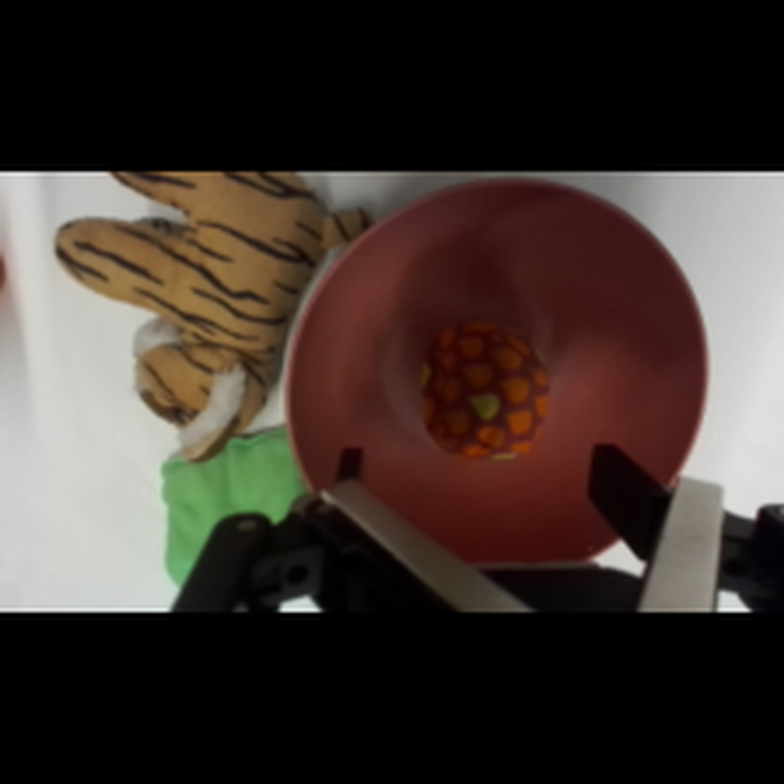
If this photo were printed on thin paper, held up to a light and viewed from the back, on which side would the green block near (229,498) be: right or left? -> right
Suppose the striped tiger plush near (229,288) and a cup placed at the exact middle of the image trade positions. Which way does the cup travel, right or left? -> left
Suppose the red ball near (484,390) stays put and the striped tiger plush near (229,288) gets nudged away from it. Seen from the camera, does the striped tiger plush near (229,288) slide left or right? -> left
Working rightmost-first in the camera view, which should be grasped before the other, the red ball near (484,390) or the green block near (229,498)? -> the red ball
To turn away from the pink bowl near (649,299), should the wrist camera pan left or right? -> left
